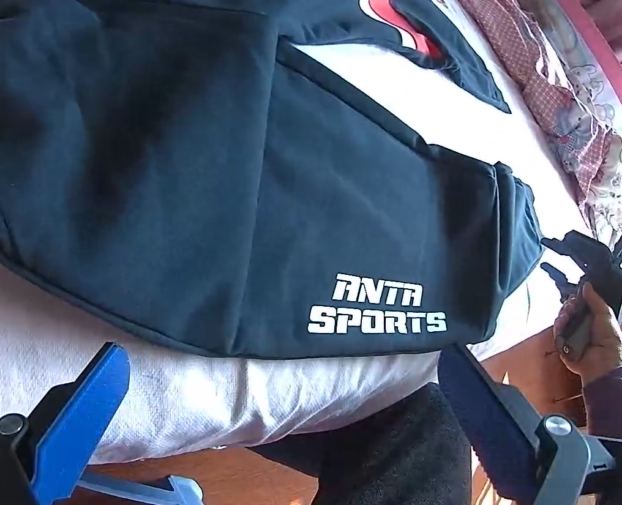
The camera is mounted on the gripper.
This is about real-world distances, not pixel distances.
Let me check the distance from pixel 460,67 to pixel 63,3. 58.2 centimetres
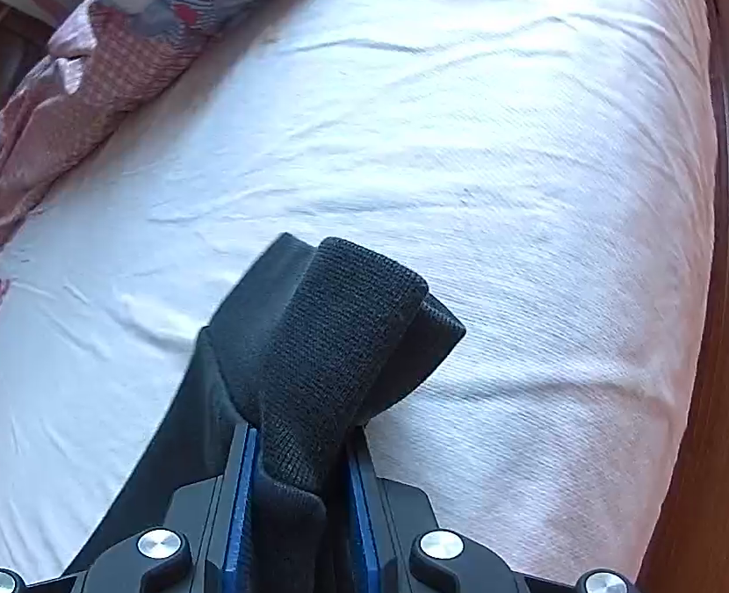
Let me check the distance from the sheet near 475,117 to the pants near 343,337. 14.2 centimetres
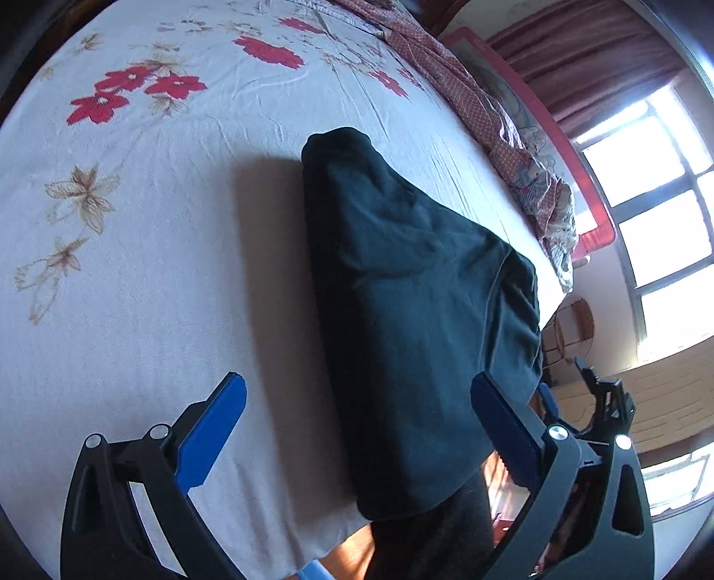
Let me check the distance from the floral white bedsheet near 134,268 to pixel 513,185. 92.6 centimetres
